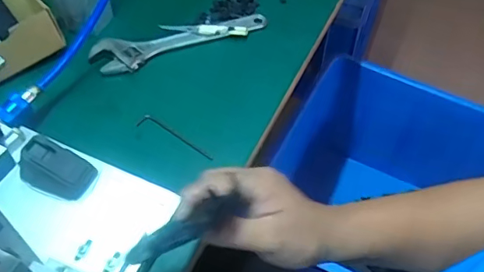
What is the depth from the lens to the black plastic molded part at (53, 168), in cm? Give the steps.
Opposite edges: (20, 151), (90, 186)
Actual size across the line of sight ≈ 7.7 cm
Apparent size = √((90 − 20)² + (186 − 151)²) = 78 px
Focal length ≈ 480 px
Depth = focal length × actual size ÷ apparent size = 480 × 7.7 ÷ 78 = 47.4 cm
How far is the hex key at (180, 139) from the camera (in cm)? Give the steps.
Opposite edges: (137, 122), (213, 158)
Actual size across the line of sight ≈ 9.9 cm
Apparent size = √((213 − 137)² + (158 − 122)²) = 84 px
Depth = focal length × actual size ÷ apparent size = 480 × 9.9 ÷ 84 = 56.6 cm
